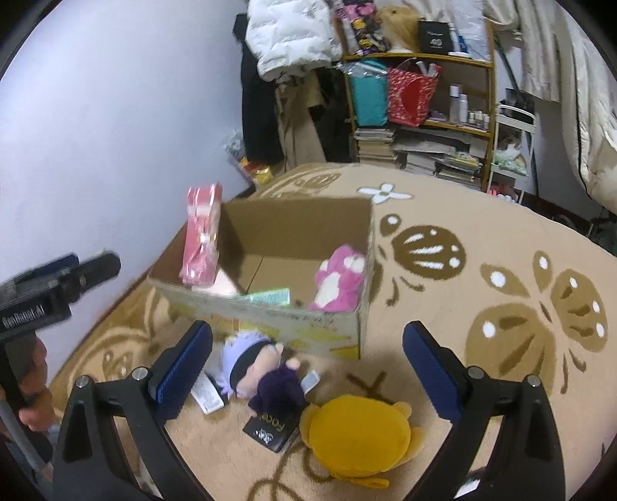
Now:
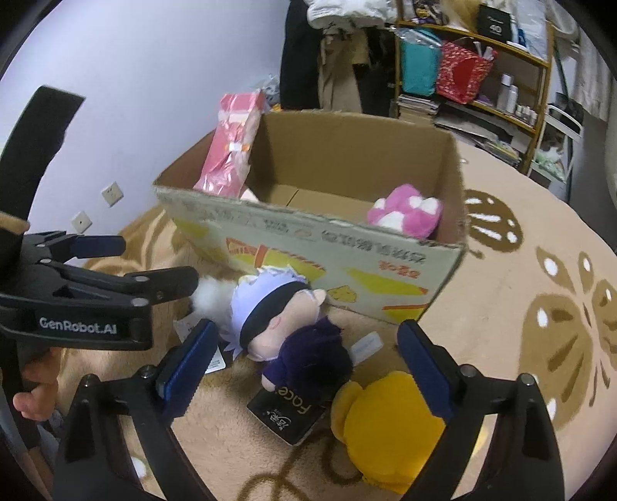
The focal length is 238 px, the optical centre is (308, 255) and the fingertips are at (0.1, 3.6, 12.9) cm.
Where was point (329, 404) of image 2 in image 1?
[297, 422]
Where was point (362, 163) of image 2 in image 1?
[307, 233]
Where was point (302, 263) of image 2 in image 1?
[264, 327]
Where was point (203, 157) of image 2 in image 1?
[182, 248]
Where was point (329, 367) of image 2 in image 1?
[289, 396]
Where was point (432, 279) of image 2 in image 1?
[349, 331]
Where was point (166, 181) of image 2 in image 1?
[157, 273]
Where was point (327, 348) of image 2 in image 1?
[287, 384]
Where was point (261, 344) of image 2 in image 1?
[245, 385]
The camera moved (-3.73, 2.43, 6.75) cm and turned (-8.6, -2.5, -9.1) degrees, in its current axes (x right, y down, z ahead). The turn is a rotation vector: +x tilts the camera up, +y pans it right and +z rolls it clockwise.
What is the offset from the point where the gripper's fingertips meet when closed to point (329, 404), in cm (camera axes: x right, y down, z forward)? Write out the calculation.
In image 1: (297, 422)
Lens distortion: too large to triangulate
Depth ≈ 13.9 cm
Right of the camera ≈ 1.5 cm
Down from the camera ≈ 10.1 cm
Offset = (right, down, depth) - fingertips = (1.5, 10.1, 13.9) - (0.1, 3.6, 12.9) = (1.4, 6.5, 1.0) cm
If I closed now, would that point be between the fingertips? no
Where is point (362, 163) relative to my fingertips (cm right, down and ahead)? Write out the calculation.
In image 1: (307, 233)
Lens distortion: too large to triangulate
Depth ≈ 23.5 cm
Right of the camera ≈ 5.8 cm
Down from the camera ≈ -9.8 cm
Offset = (right, down, depth) - fingertips = (5.8, -9.8, 23.5) - (0.1, 3.6, 12.9) = (5.7, -13.4, 10.6) cm
If I closed now, would that point be between the fingertips? no
